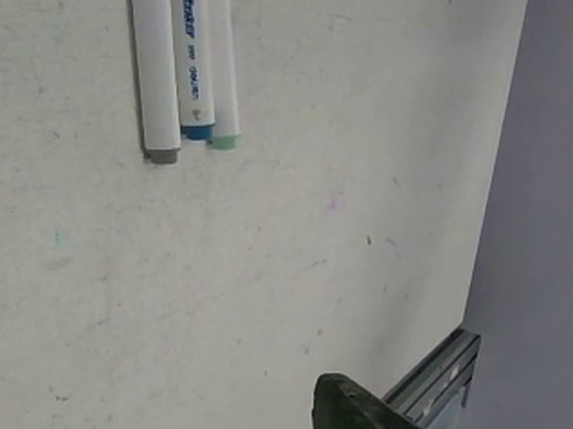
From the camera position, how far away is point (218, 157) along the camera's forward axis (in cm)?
31.0

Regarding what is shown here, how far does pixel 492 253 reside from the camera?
2.575 feet

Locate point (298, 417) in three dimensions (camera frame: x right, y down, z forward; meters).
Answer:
(0.008, 0.129, 0.448)

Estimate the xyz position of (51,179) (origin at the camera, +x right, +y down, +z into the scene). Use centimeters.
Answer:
(-7.7, -1.2, 22.7)

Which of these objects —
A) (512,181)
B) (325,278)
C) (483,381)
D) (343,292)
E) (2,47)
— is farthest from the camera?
(483,381)

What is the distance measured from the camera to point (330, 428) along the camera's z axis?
0.13 metres

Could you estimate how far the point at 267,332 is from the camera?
386 millimetres

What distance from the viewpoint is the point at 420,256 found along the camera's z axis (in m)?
0.58

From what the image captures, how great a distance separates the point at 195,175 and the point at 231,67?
0.05 metres

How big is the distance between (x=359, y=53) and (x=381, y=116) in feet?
0.18

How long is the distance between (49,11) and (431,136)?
14.59 inches

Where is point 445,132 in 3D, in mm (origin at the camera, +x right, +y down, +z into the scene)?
(116, -59, 565)

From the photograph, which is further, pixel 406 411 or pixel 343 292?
pixel 406 411

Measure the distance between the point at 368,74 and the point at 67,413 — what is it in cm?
26.1

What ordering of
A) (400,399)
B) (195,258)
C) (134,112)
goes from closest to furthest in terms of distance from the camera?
(134,112) → (195,258) → (400,399)

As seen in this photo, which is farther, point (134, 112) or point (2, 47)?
point (134, 112)

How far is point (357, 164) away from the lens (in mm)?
440

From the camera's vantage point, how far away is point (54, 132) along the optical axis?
8.85 inches

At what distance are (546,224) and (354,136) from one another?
397 mm

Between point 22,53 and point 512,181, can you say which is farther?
point 512,181

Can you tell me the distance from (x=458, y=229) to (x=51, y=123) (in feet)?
1.62

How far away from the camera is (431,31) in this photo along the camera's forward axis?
49.3cm

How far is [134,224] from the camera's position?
269mm
